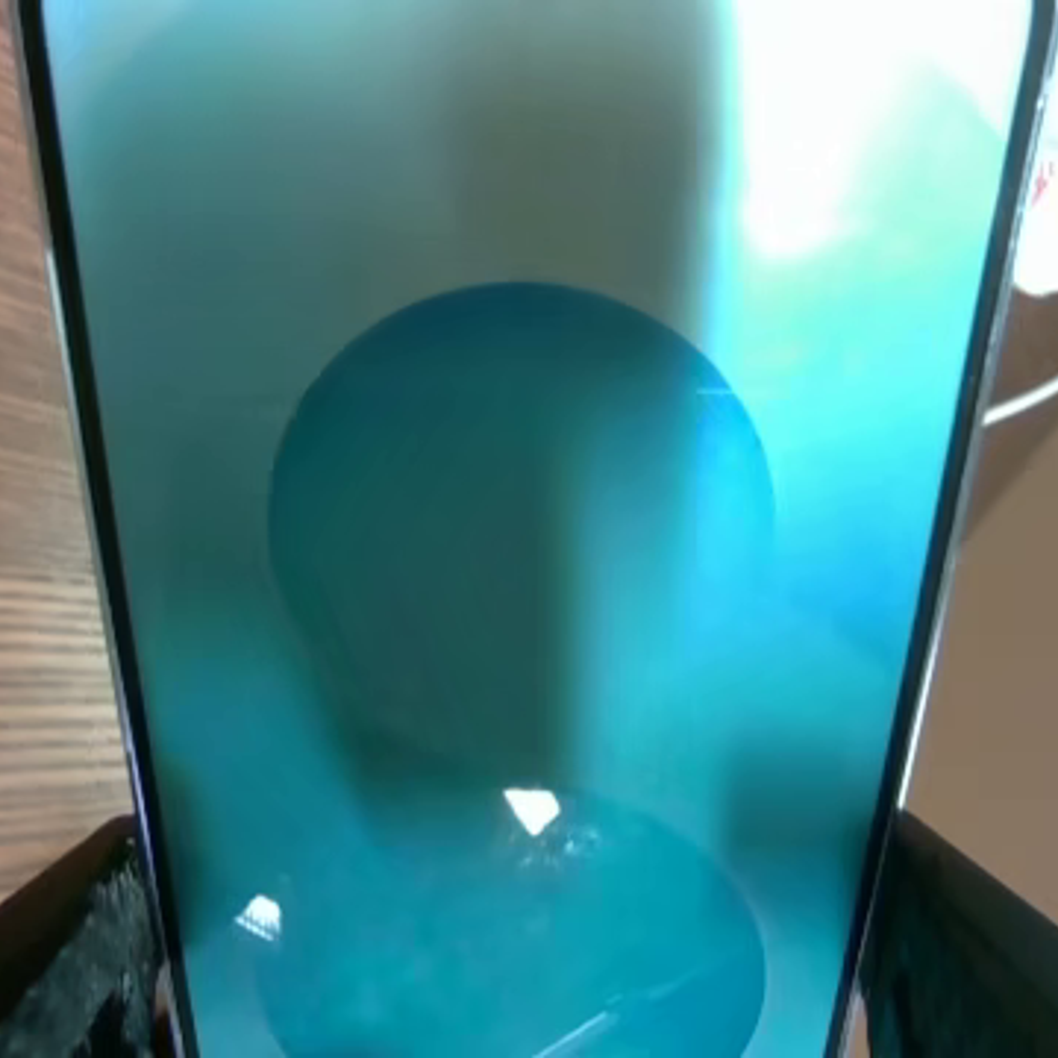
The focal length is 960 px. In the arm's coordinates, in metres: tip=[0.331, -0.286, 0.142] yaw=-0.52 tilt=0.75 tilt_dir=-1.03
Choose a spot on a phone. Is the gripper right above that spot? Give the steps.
Phone: at (530, 268)
Going straight down, the gripper lands at: (501, 867)
Error right in the image ≈ 0.015 m
Error up in the image ≈ 0.054 m
Image right, in the arm's axes = (cos(yaw), sin(yaw)) = (cos(-0.52), sin(-0.52)) = (0.868, -0.497)
Image up, in the arm's axes = (-sin(yaw), cos(yaw)) = (0.497, 0.868)
Move = error right × image right + error up × image up = 0.015 × (0.868, -0.497) + 0.054 × (0.497, 0.868) = (0.040, 0.039) m
Goal = tip + move = (0.331, -0.286) + (0.040, 0.039) = (0.371, -0.247) m
Distance to move = √(0.040² + 0.039²) = 0.056 m
Lined up (within 0.02 m)? 0.056 ≥ 0.02, so no
